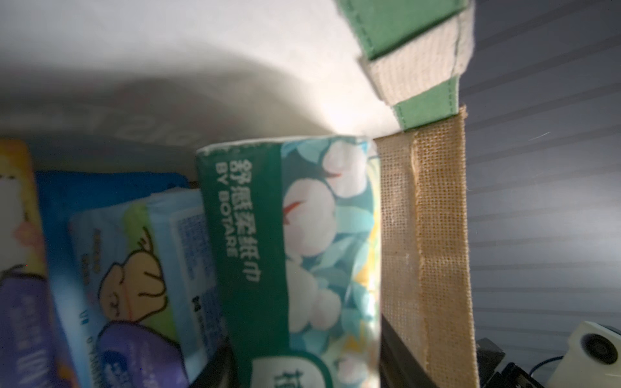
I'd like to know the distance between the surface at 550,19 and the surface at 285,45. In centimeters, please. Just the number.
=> 46.7
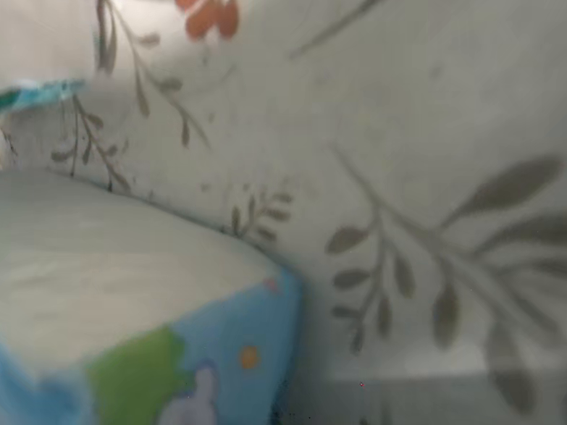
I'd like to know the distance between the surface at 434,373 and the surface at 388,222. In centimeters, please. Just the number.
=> 2.2
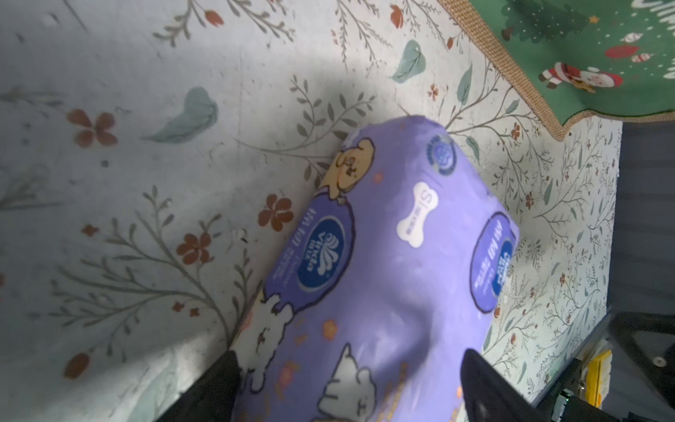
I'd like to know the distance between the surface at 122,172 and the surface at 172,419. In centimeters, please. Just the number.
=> 7.6
